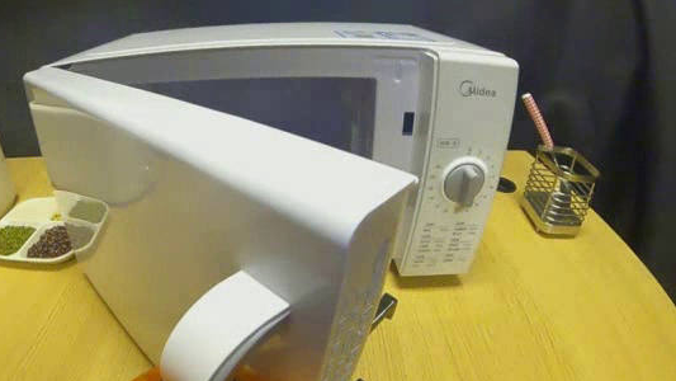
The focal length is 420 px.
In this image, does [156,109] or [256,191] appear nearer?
[256,191]

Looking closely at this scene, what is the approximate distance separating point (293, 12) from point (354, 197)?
2.192ft

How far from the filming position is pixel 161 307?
0.653 ft

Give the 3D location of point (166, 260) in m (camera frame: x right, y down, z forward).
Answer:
(-0.074, 0.036, 0.168)

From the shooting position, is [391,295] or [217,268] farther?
[391,295]

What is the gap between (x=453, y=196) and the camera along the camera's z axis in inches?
13.78

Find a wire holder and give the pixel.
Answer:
(557, 191)

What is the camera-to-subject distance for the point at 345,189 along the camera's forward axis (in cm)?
10.7

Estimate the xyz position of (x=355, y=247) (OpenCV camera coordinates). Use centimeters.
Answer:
(0.5, 1.5, 10.1)

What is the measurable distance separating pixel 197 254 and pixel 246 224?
0.041m

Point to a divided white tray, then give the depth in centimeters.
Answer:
(43,230), 43.3 centimeters

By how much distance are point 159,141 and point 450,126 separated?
24.0 cm

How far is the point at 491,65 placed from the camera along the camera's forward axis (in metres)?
0.293

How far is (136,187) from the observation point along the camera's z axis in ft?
0.528

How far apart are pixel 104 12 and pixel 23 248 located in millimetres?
512

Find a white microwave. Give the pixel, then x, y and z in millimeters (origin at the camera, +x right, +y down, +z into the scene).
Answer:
[392,102], at (45, -77, 317)

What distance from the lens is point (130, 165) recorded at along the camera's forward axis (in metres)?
0.157

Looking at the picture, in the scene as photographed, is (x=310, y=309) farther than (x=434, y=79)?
No

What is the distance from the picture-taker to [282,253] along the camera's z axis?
0.362ft

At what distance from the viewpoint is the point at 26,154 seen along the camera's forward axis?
2.270 feet
